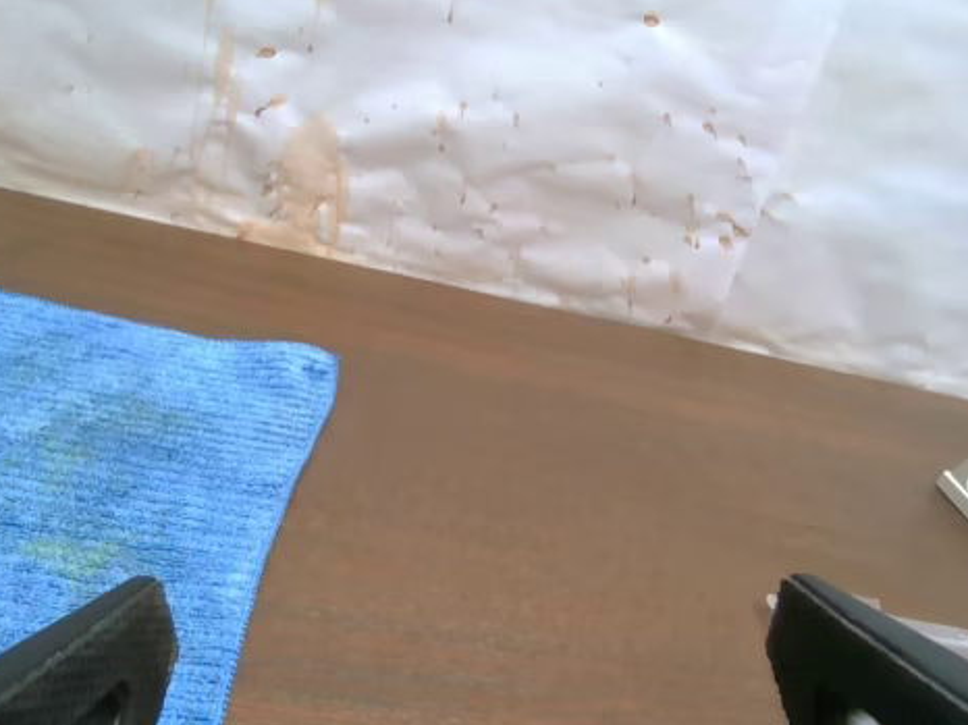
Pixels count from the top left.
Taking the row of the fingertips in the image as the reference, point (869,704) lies below it.
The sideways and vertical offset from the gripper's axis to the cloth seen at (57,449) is 0.207 metres to the left and 0.107 metres down.
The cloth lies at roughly 0.327 metres from the camera.
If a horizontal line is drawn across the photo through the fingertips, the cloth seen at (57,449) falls above it.
